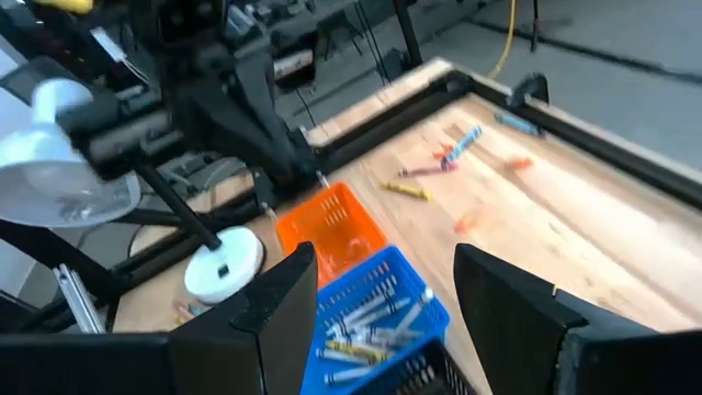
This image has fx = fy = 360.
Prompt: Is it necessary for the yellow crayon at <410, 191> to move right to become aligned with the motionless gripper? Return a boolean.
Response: False

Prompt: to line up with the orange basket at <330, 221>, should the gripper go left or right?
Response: left

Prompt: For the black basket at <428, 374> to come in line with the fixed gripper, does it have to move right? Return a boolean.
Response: False

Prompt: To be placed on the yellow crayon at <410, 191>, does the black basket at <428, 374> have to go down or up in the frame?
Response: up

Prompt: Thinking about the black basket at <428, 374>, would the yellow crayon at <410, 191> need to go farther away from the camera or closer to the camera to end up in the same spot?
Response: closer

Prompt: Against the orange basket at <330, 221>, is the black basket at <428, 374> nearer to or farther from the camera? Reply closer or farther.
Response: closer

